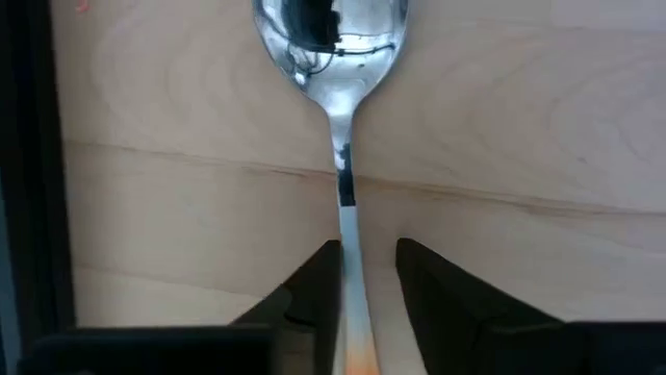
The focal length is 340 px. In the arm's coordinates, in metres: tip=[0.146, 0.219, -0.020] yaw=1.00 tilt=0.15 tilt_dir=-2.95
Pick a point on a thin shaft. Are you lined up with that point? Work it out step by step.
Thin shaft: pixel (347, 224)
Going straight down, the gripper lands at: (366, 249)
Error right in the image ≈ -0.006 m
Error up in the image ≈ 0.011 m
Image right, in the arm's axes = (cos(yaw), sin(yaw)) = (cos(1.00), sin(1.00)) = (0.540, 0.841)
Image up, in the arm's axes = (-sin(yaw), cos(yaw)) = (-0.841, 0.540)
Move = error right · image right + error up · image up = -0.006 · (0.540, 0.841) + 0.011 · (-0.841, 0.540) = (-0.012, 0.001) m
Target = tip + move = (0.146, 0.219) + (-0.012, 0.001) = (0.134, 0.220) m
Distance to move = √((-0.012)² + 0.001²) = 0.012 m
Lined up (within 0.02 m)? 0.012 < 0.02, so yes
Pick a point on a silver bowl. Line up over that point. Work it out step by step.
Silver bowl: pixel (332, 38)
Going straight down, the gripper lands at: (366, 249)
Error right in the image ≈ -0.009 m
Error up in the image ≈ 0.061 m
Image right, in the arm's axes = (cos(yaw), sin(yaw)) = (cos(1.00), sin(1.00)) = (0.540, 0.841)
Image up, in the arm's axes = (-sin(yaw), cos(yaw)) = (-0.841, 0.540)
Move = error right · image right + error up · image up = -0.009 · (0.540, 0.841) + 0.061 · (-0.841, 0.540) = (-0.056, 0.025) m
Target = tip + move = (0.146, 0.219) + (-0.056, 0.025) = (0.090, 0.244) m
Distance to move = √((-0.056)² + 0.025²) = 0.061 m
Lined up already (within 0.02 m)? 0.061 ≥ 0.02, so no
